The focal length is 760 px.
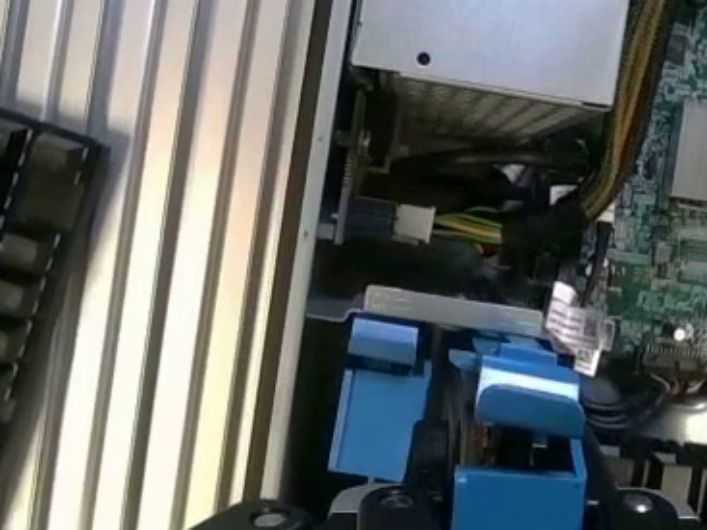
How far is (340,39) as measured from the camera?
0.17 meters

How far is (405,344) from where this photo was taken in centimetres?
18.6

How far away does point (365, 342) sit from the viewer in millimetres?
186

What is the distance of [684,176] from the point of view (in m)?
0.31

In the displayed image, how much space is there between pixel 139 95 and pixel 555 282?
0.20 metres

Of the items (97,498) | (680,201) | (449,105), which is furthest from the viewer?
(97,498)

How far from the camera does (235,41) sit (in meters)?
0.34

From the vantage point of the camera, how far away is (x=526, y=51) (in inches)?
6.74

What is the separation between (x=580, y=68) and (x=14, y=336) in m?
0.26

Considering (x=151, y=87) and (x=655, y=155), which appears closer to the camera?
(x=655, y=155)

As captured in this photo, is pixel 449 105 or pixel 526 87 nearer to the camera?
pixel 526 87

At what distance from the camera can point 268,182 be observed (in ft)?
1.14

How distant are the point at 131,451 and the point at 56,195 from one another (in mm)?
122

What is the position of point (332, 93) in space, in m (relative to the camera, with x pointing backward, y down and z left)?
(-0.170, -0.039, 0.005)

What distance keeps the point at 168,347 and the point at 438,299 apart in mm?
201

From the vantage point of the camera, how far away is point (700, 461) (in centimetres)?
25.8

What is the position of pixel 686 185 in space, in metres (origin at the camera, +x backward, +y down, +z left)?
(-0.306, -0.033, -0.141)

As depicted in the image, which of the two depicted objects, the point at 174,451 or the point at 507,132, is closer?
the point at 507,132

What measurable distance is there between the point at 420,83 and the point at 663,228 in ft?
0.59

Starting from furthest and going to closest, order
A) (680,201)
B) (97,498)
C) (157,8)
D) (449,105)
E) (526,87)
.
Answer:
(97,498), (157,8), (680,201), (449,105), (526,87)

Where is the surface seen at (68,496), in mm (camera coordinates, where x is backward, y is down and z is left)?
(-367, 104, 128)

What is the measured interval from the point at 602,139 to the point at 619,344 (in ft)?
0.36

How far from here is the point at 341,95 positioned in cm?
18.3
